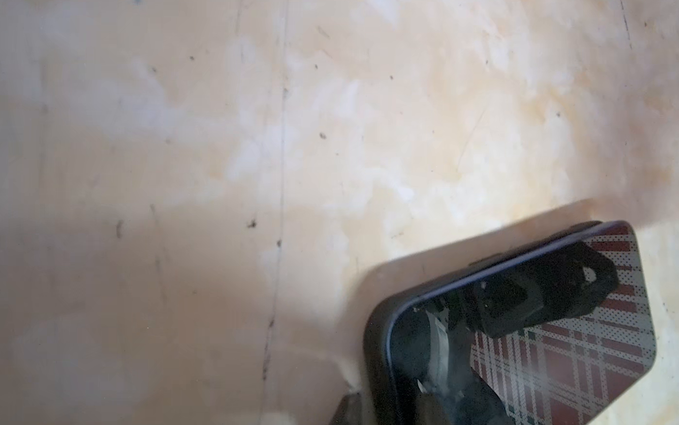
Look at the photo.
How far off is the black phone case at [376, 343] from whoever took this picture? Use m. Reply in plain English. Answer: About 0.094 metres.
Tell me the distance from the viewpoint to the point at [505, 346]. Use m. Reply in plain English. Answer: I'd estimate 0.107 metres.
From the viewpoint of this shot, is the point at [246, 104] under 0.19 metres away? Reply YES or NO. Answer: YES
